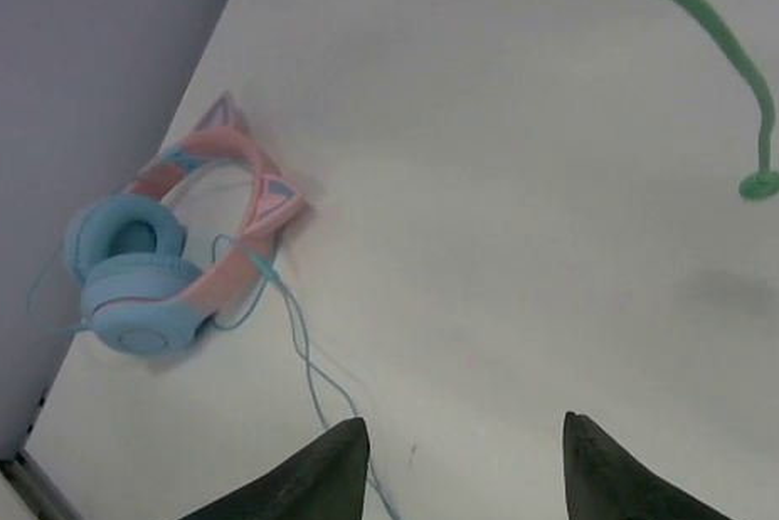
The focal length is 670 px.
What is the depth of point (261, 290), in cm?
48.9
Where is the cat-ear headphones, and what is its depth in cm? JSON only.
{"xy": [145, 298], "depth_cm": 46.1}
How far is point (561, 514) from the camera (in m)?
0.321
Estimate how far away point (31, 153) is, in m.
0.614
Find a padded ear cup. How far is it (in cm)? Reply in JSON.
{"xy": [123, 222], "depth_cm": 52.0}
